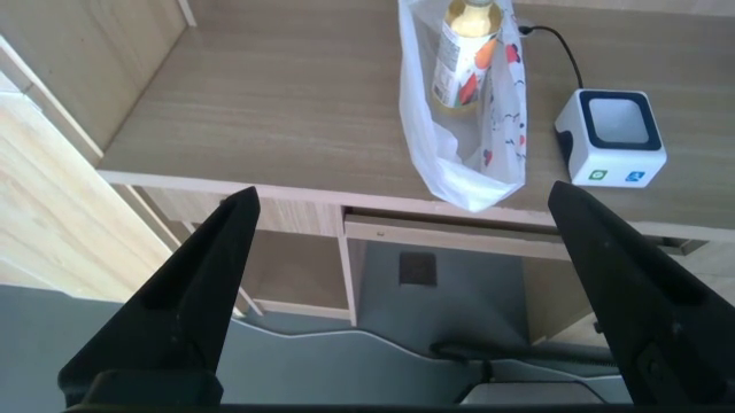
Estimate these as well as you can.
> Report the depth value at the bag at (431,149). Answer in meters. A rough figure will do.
0.41m
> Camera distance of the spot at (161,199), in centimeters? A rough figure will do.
56cm
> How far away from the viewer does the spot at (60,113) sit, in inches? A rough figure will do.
17in
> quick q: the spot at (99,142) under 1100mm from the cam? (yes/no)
Yes
